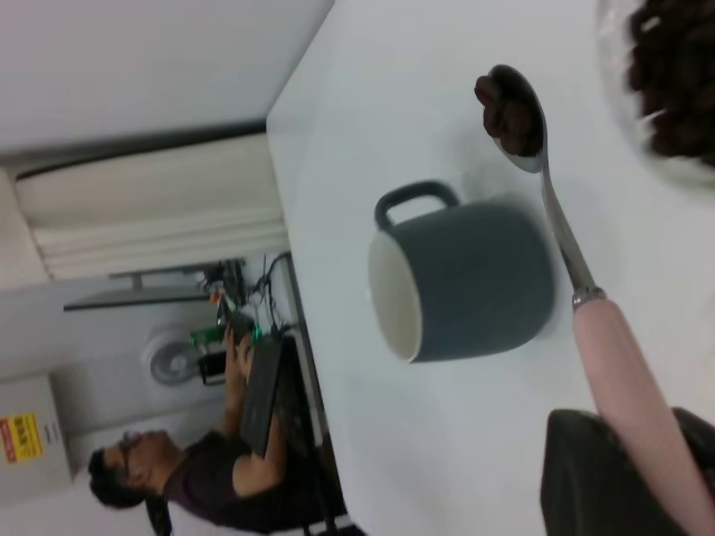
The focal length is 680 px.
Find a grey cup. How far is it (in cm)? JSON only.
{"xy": [460, 273], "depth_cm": 35.8}
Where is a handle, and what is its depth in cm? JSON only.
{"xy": [629, 399], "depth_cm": 11.5}
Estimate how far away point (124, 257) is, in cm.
95.9
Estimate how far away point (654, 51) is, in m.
0.198
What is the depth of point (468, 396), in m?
0.521
